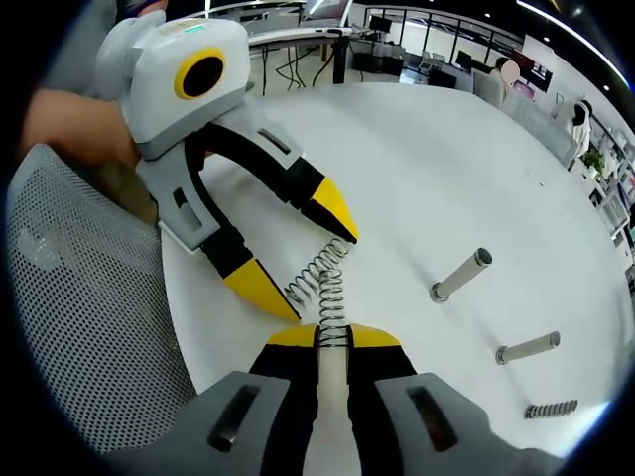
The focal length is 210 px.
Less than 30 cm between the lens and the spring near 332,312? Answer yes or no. yes
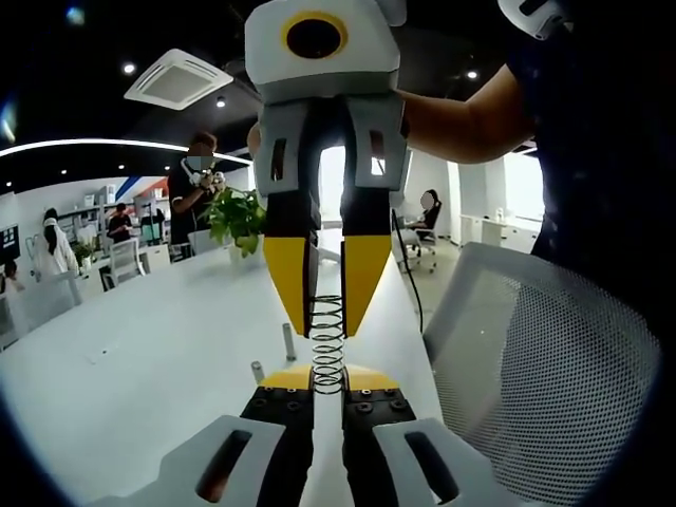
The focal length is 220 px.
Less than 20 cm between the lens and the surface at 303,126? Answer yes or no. yes
